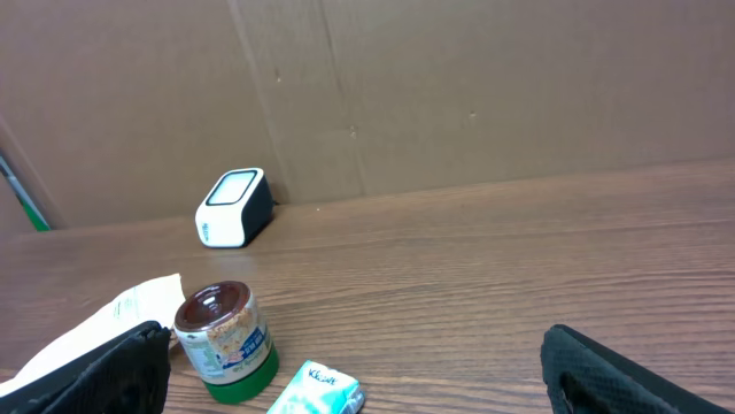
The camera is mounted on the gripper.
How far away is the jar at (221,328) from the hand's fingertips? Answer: approximately 231mm
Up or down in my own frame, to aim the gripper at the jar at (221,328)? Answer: down
